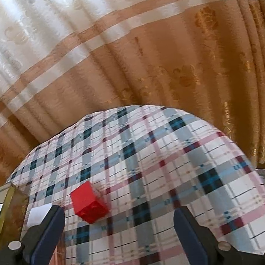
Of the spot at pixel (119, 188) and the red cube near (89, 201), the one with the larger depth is the spot at pixel (119, 188).
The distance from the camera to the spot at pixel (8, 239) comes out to 20.9 centimetres.
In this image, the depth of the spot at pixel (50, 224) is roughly 8.2 centimetres.
